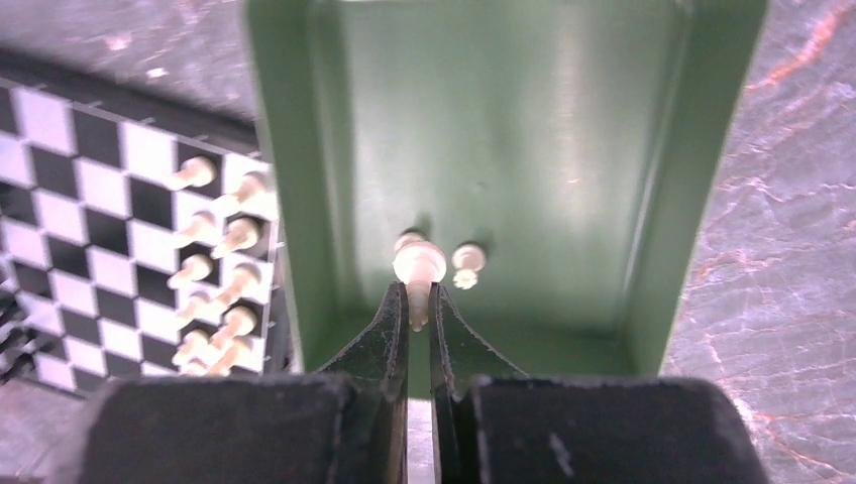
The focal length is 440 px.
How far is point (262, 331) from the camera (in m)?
0.294
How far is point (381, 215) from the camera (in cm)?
25.6
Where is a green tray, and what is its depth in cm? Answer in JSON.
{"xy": [507, 125], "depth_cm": 22.0}
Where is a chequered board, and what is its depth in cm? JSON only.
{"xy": [93, 216], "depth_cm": 27.5}
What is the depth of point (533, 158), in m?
0.226
